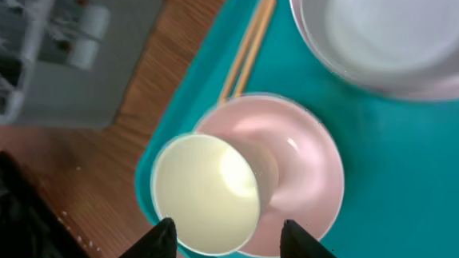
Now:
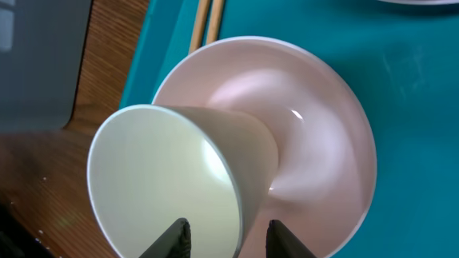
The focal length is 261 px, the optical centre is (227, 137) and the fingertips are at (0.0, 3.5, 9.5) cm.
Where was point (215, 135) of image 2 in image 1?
[248, 159]
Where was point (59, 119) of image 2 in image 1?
[101, 121]
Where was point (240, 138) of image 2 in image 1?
[256, 161]
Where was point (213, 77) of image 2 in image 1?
[241, 114]
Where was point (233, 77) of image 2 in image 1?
[251, 116]
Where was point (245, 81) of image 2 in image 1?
[261, 120]
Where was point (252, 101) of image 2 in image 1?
[263, 134]
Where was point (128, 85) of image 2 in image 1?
[171, 106]
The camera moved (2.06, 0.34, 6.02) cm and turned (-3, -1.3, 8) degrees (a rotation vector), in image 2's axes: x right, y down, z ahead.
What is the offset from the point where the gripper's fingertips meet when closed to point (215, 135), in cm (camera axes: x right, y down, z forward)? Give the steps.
Same point in image 1: (248, 159)
Lens distortion: small
Without the rotation = (248, 159) rotated by (3, 1.3, -8) degrees = (256, 142)
Disparity in x = 256 − 215 = 41 px
Pixels from centre = 256 − 227 = 29 px
Depth = (focal length × move right − pixels from centre × move ahead) ÷ disparity = (261 × 2.06 − 29 × 6.02) ÷ 41 = (537.66 − 174.58) ÷ 41 = 363.08 ÷ 41 = 8.9 cm
Right of the camera = (x − centre x) × depth ÷ focal length = (215 − 227) × 8.9 ÷ 261 = -0.4 cm
Down from the camera = (y − centre y) × depth ÷ focal length = (135 − 137) × 8.9 ÷ 261 = -0.1 cm
From the fingertips = (right, down, depth) − fingertips = (-0.4, -0.1, 8.9) − (0.0, 3.5, 9.5) = (-0.4, -3.6, -0.6) cm
Between the fingers? no
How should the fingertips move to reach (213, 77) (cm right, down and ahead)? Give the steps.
Same point in image 1: (241, 114)
Lens distortion: small
Without the rotation = (241, 114) rotated by (3, 1.3, -8) degrees = (243, 98)
Disparity in x = 243 − 213 = 30 px
Pixels from centre = 243 − 227 = 16 px
Depth = (focal length × move right − pixels from centre × move ahead) ÷ disparity = (261 × 2.06 − 16 × 6.02) ÷ 30 = (537.66 − 96.32) ÷ 30 = 441.34 ÷ 30 = 14.7 cm
Right of the camera = (x − centre x) × depth ÷ focal length = (213 − 227) × 14.7 ÷ 261 = -0.8 cm
Down from the camera = (y − centre y) × depth ÷ focal length = (77 − 137) × 14.7 ÷ 261 = -3.4 cm
From the fingertips = (right, down, depth) − fingertips = (-0.8, -3.4, 14.7) − (0.0, 3.5, 9.5) = (-0.8, -6.9, 5.2) cm
Between the fingers? no
